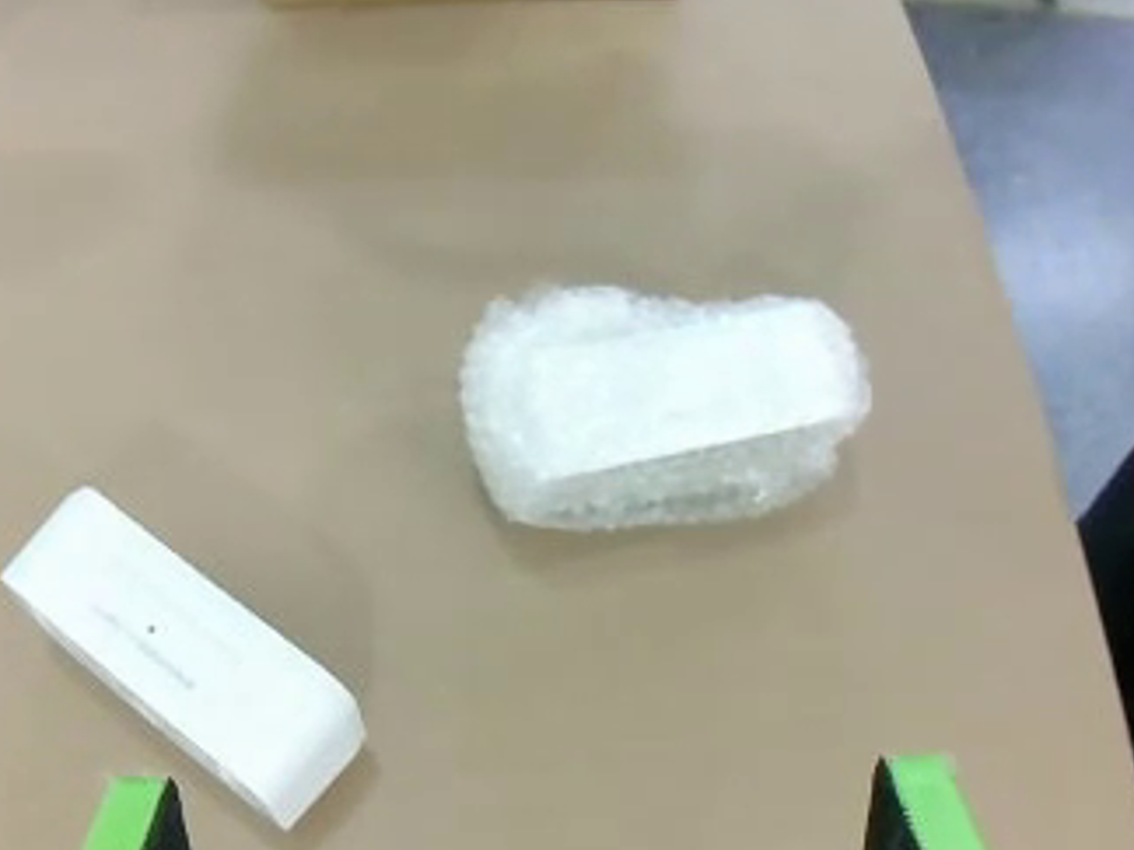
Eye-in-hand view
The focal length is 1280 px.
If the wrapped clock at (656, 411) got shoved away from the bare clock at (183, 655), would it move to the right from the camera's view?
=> yes
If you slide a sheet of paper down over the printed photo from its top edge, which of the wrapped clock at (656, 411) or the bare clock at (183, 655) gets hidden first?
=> the wrapped clock
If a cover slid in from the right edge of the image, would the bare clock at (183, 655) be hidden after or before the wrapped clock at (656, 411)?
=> after
